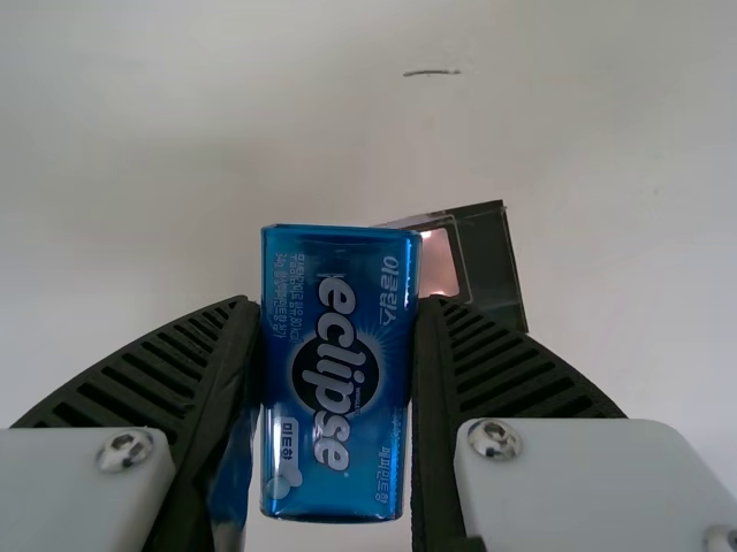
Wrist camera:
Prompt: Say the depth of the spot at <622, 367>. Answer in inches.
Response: Approximately 7.7 in.

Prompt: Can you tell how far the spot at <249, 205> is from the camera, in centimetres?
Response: Approximately 17.4 cm.

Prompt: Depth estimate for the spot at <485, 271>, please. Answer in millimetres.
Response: Approximately 187 mm.

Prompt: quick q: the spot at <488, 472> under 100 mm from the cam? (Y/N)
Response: Y.

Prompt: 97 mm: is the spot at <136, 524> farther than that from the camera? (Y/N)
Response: N.

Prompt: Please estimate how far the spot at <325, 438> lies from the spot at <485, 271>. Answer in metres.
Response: Approximately 0.104 m.

